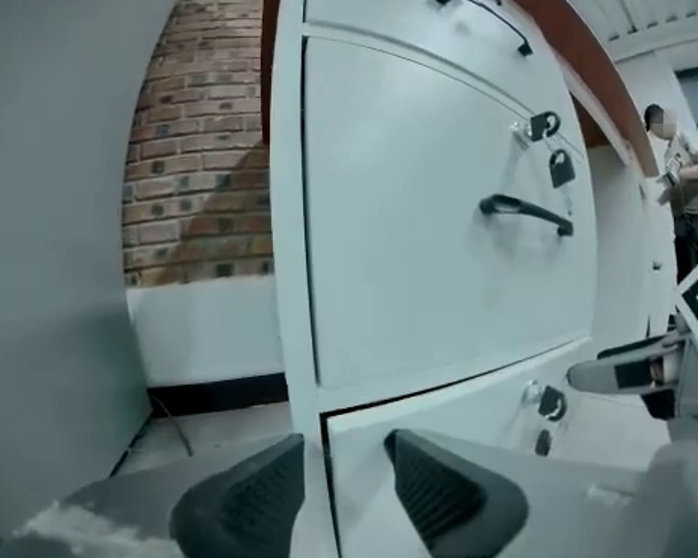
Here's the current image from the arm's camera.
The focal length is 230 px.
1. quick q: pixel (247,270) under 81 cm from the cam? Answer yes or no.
Yes
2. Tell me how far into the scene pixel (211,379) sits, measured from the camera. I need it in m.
0.479 m
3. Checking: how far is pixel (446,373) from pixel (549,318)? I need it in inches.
4.5 in
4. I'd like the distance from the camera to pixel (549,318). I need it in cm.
14.4 cm
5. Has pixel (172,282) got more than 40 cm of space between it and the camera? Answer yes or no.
Yes
